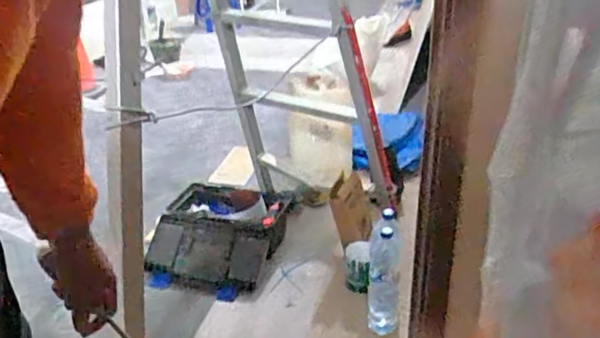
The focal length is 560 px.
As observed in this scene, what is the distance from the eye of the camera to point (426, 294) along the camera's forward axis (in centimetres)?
114.4

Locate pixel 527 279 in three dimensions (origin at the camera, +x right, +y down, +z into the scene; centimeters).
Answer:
(14.9, 7.3, 37.0)

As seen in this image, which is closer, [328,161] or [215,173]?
[328,161]

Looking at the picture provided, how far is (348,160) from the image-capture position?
2096mm

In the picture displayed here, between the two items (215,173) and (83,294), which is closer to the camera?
(83,294)

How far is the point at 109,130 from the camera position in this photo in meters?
0.944

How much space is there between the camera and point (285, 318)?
66.07 inches

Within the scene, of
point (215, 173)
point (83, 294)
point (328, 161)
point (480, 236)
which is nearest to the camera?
point (83, 294)

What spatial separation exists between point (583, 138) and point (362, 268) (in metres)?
1.450

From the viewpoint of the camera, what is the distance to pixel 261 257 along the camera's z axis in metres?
1.830

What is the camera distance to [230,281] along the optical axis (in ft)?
5.805

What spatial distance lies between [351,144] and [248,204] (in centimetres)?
45.6

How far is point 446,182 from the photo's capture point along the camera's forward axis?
1005mm

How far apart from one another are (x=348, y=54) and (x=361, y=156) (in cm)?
67.0

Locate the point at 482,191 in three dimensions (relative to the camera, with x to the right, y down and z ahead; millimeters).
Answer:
(291, 36, 900)

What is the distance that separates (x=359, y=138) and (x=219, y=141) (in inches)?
31.06

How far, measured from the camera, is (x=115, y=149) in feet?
3.131

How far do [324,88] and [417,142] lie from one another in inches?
24.73

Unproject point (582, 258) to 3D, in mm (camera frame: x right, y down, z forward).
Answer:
(156, 49, 311)

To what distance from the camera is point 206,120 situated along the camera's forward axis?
8.878 feet

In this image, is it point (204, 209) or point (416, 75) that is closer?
point (204, 209)

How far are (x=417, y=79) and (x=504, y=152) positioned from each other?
8.238ft

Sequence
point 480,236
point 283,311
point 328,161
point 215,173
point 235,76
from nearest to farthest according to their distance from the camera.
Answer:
point 480,236, point 283,311, point 235,76, point 328,161, point 215,173
